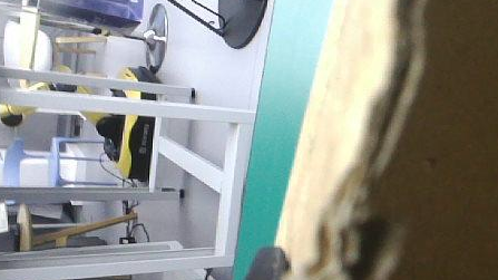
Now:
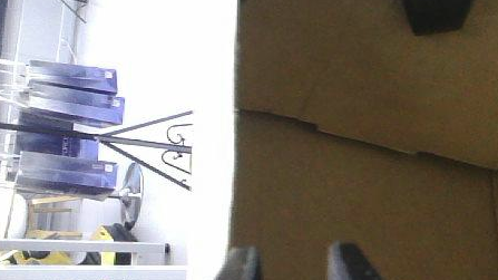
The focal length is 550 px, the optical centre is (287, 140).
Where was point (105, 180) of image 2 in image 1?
[131, 11]
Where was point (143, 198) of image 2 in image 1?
[168, 41]
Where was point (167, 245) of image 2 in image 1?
[193, 90]
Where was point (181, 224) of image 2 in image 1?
[207, 69]
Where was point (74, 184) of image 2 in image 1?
[98, 13]
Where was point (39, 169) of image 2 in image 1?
out of view
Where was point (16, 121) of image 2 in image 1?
out of view
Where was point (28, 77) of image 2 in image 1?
out of view
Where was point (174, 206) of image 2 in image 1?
[201, 50]
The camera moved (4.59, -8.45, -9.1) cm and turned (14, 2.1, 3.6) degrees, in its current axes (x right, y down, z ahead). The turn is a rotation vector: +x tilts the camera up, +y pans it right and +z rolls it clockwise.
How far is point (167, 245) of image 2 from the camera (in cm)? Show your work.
Match in image 1: (193, 90)
Lens distortion: small
With the camera's turn undone = (193, 90) rotated by (-14, -2.1, -3.6) degrees = (172, 232)
Shift in y = 232 - 245 = -13 px
Pixels from centre = 232 - 140 = 92 px
Depth = (focal length × move down - pixels from centre × move ahead) / shift = (550 × (-8.45) - 92 × (-9.1)) / (-13) = (-4647.5 - (-837.2)) / (-13) = -3810.3 / (-13) = 293.1 cm
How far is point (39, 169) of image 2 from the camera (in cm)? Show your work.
Match in image 1: out of view, so can't triangulate
Estimated depth ≈ 206.9 cm
